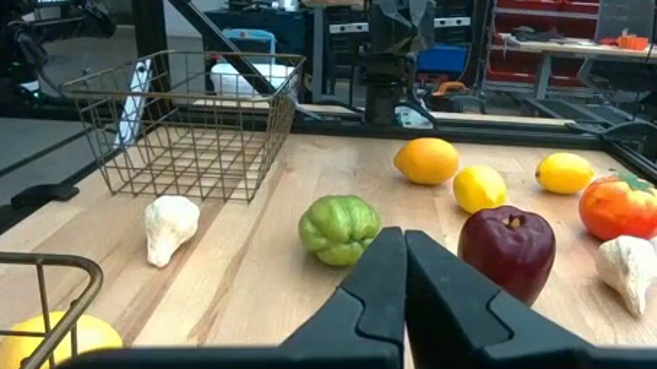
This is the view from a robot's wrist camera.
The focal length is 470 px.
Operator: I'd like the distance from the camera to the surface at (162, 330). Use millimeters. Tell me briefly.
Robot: Relative to the camera, the surface at (162, 330) sits at a depth of 344mm.
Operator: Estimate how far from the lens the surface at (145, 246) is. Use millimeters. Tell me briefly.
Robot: Along the camera's viewing axis, the surface at (145, 246) is 446mm out.
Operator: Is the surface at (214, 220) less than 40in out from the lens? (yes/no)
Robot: Yes.
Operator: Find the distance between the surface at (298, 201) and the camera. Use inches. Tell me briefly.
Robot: The range from the camera to the surface at (298, 201) is 21.2in.
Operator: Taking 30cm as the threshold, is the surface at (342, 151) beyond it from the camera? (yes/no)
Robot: Yes.
